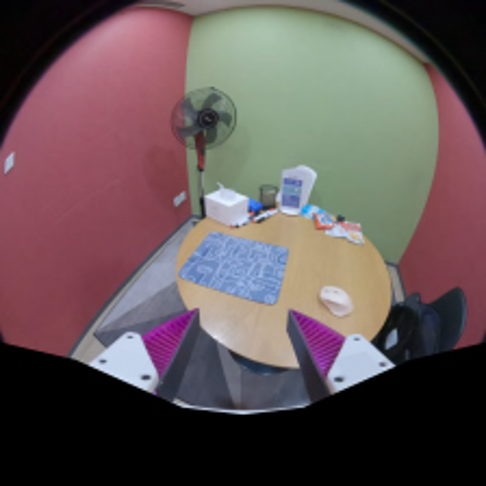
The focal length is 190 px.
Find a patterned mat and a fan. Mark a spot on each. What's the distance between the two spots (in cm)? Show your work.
Patterned mat: at (237, 265), depth ~ 59.1 cm
Fan: at (205, 122), depth ~ 98.5 cm
Difference across the image ~ 84.0 cm
Depth difference = 98.5 - 59.1 = 39.4 cm
Distance = sqrt(difference across the image**2 + depth difference**2) = sqrt(84.0**2 + 39.4**2) = 92.8 cm
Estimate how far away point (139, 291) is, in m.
1.325
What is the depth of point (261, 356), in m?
0.366
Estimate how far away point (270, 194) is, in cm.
84.4
